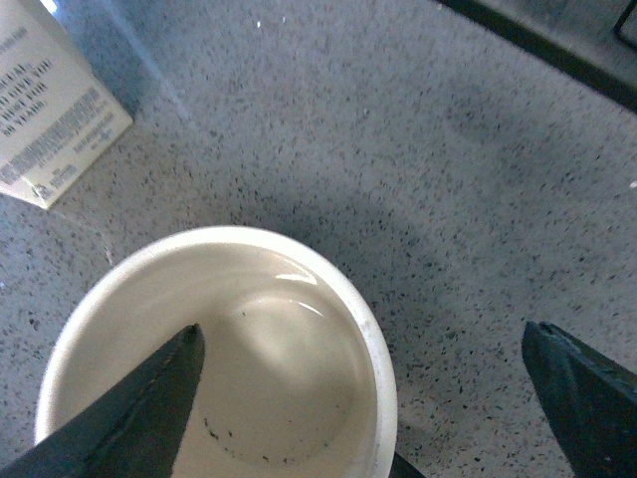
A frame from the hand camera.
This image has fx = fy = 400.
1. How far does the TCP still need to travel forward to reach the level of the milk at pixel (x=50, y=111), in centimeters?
11.6 cm
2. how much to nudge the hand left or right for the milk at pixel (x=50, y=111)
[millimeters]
Left 136 mm
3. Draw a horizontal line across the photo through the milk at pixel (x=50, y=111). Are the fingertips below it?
Yes
